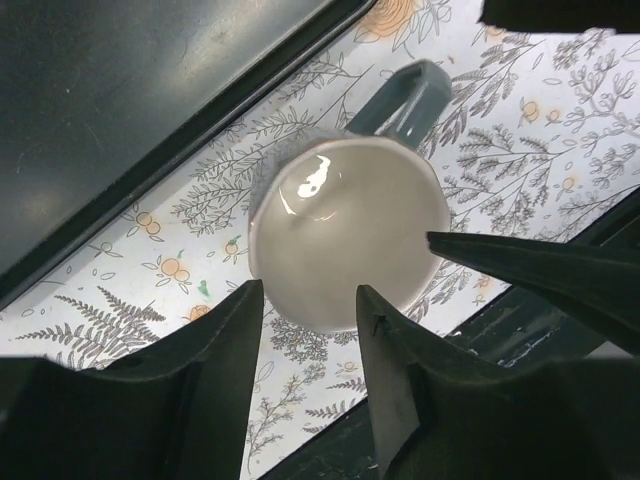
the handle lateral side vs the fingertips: right
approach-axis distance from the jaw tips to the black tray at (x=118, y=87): 12.5 cm
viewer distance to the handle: 14.8 cm
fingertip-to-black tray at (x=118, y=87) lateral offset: left by 10.8 cm
